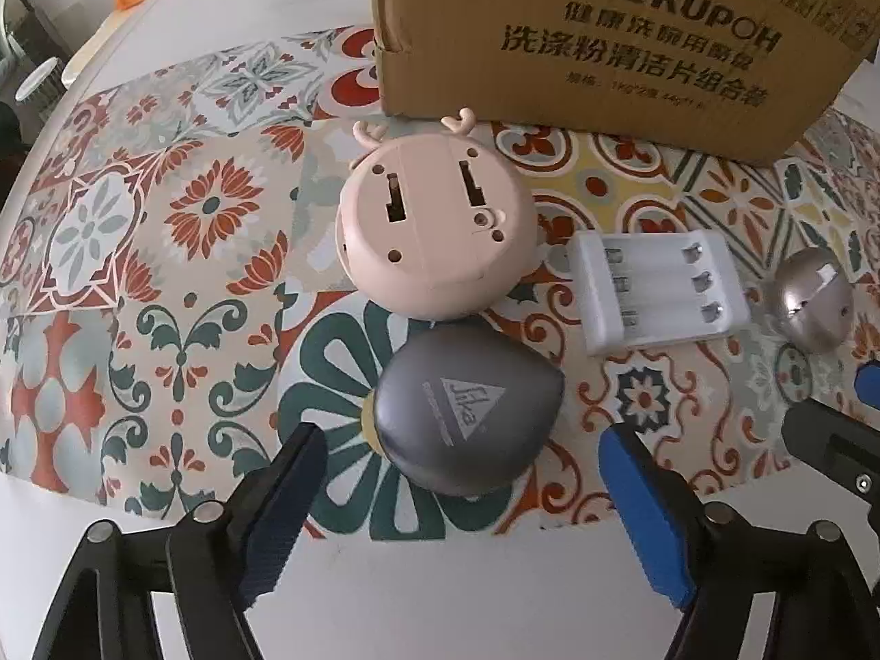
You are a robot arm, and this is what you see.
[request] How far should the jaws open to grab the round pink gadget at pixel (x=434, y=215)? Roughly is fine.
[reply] It's about 0.07 m across.
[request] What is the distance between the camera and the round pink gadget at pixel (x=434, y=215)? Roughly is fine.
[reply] Looks like 0.13 m.
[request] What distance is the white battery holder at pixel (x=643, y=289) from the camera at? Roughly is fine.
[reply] Depth: 0.16 m.
